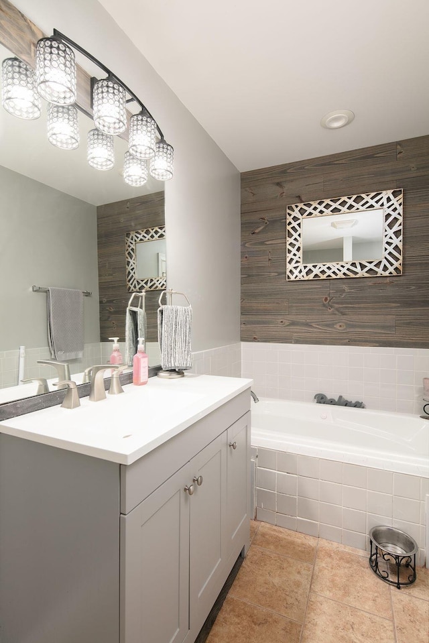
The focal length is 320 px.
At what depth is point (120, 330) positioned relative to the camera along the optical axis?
1.57 m

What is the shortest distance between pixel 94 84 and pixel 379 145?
2.18 metres

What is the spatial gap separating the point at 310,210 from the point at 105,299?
200 cm

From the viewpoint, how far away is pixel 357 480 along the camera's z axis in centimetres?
172

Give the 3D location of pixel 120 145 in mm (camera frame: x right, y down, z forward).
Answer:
(-439, -822, 1499)

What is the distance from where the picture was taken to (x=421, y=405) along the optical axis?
2.42 m

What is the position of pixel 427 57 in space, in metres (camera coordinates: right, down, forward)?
(1.10, -1.36, 1.66)

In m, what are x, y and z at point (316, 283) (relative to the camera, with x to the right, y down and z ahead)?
(0.87, -0.33, 2.74)

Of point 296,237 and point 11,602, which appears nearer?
point 11,602

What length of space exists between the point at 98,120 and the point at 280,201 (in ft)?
6.28

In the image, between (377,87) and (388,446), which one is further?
(388,446)

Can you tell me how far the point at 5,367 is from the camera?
106 cm

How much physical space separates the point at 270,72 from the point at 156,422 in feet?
6.26

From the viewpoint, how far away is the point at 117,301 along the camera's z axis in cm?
156

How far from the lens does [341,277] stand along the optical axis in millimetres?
2643

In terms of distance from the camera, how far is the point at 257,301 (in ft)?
9.78

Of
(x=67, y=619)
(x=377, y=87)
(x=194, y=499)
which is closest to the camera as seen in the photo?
(x=67, y=619)

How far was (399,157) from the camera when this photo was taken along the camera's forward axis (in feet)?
8.07

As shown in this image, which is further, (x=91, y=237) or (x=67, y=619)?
(x=91, y=237)

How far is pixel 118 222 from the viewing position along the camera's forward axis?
154cm

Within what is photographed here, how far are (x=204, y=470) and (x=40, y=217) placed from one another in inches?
43.4

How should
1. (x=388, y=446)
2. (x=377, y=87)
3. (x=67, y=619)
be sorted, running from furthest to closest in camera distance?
(x=388, y=446) > (x=377, y=87) > (x=67, y=619)

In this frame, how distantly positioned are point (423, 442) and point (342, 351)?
2.74ft
